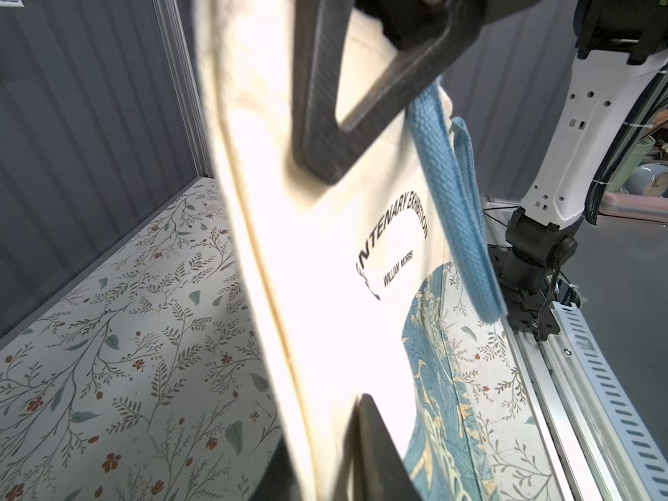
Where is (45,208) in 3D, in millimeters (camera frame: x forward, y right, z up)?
(450, -460, 62)

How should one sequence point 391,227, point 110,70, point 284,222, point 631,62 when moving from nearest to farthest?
1. point 284,222
2. point 391,227
3. point 631,62
4. point 110,70

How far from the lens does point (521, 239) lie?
0.434 m

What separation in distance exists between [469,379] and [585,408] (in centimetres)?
14.0

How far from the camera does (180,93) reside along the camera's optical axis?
0.698 meters

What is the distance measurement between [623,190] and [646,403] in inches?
22.77

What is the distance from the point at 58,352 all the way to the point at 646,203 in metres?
1.187

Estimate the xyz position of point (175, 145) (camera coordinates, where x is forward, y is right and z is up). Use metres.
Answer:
(0.715, -0.402, 0.249)

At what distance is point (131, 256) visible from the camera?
534mm

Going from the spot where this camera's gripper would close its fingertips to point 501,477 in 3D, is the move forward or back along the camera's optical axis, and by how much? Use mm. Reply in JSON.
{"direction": "forward", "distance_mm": 203}

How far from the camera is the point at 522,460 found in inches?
12.28

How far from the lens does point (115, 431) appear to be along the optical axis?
319 millimetres

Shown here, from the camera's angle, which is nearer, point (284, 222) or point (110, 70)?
point (284, 222)

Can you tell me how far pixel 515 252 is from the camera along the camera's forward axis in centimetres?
47.2

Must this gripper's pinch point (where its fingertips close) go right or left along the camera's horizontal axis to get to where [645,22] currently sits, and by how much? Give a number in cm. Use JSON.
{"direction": "right", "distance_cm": 27.6}

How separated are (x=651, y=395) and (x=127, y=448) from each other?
0.647 m

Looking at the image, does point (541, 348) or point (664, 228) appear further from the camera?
point (664, 228)

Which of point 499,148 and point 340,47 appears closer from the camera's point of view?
point 340,47

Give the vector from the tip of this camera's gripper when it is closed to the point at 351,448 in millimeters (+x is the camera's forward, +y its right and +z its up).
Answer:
(-19, 4, -1)

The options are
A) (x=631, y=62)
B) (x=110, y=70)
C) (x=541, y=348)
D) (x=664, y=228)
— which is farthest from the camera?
(x=664, y=228)

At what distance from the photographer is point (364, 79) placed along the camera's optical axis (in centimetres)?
8.6

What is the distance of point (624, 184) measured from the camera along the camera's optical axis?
70.7 centimetres

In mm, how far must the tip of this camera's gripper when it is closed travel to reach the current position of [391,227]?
76

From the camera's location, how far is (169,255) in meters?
0.538

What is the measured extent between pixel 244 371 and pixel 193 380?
0.063 meters

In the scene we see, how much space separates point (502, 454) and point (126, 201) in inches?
29.71

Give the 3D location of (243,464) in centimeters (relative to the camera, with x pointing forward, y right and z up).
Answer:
(30.0, -9.6, -21.3)
